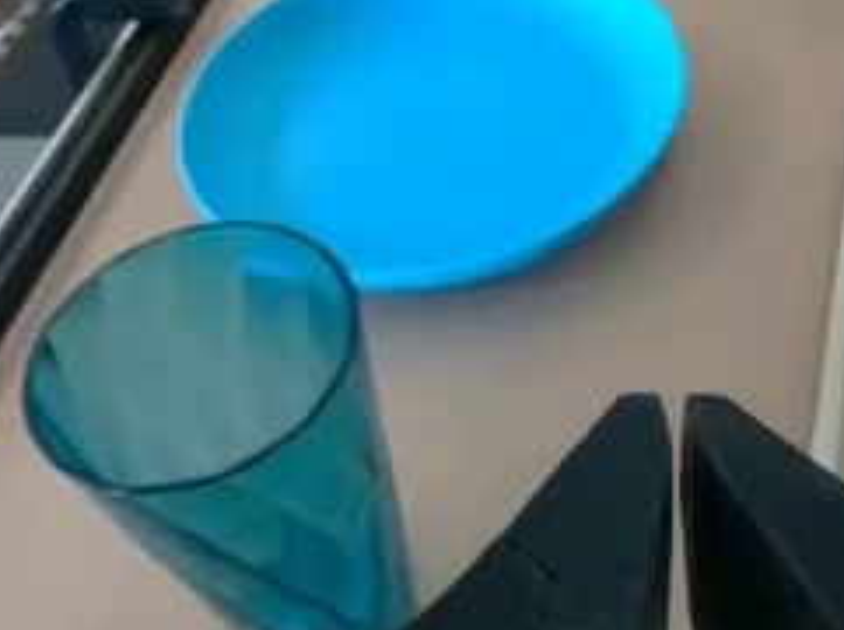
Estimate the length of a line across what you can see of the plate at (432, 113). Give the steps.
True span: about 25.4 cm
Edge pixels: (183, 115), (681, 115)
Span in the image = 681 - 183 = 498 px
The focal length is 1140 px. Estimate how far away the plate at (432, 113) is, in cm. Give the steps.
Distance from the camera = focal length * true span / span in the image = 1140 * 25.4 / 498 = 58.1 cm
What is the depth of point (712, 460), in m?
0.09
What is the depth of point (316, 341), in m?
0.35
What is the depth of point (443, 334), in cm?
51.9
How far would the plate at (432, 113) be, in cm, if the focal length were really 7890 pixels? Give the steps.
Distance from the camera = focal length * true span / span in the image = 7890 * 25.4 / 498 = 402.4 cm
